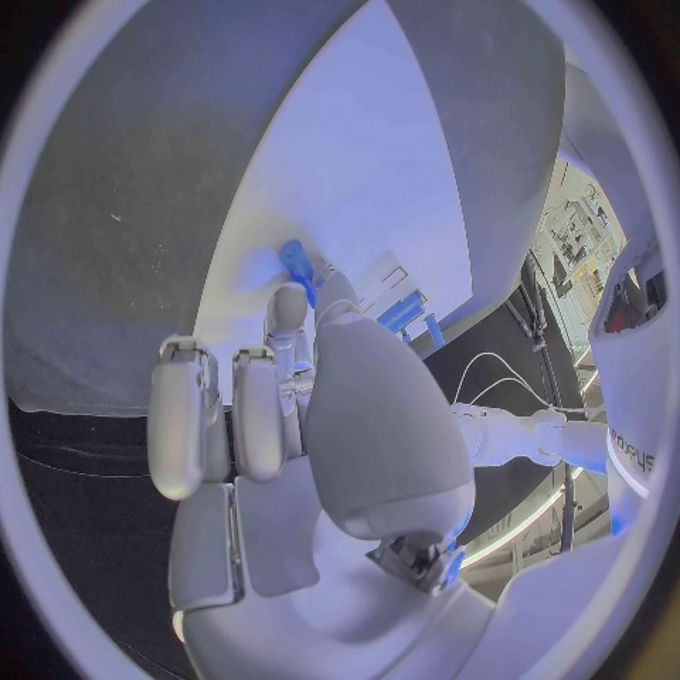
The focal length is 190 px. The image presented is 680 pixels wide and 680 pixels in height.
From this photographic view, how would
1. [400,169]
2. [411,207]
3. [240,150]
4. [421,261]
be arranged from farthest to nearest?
[421,261]
[411,207]
[400,169]
[240,150]

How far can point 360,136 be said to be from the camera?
0.228ft

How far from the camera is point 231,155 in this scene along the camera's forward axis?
2.40 inches

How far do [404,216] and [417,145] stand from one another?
43 mm

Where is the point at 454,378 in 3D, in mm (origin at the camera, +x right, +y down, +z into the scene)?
(493, 130, 687)

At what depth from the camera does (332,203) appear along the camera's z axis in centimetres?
9.5

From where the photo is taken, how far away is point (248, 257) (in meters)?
0.103

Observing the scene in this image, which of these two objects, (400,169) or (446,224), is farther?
(446,224)

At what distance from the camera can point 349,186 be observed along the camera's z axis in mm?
90

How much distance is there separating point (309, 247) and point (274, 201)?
0.116 ft

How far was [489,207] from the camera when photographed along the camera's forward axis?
0.435 ft

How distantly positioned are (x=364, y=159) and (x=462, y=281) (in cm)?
24.0

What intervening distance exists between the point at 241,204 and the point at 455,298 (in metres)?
0.322

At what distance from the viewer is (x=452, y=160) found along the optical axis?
88 millimetres

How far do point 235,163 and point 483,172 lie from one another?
0.168 metres

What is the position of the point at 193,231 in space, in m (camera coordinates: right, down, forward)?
(-0.074, -0.045, 0.079)

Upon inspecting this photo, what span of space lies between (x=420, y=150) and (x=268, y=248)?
0.098 meters

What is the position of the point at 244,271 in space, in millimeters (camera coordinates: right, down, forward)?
(-56, -34, 110)

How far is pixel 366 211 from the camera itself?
106mm

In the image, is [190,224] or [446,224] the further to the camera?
[446,224]

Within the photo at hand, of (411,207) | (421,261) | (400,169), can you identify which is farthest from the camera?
(421,261)

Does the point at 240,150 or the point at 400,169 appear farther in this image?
the point at 400,169

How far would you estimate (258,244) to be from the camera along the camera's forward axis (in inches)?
3.91
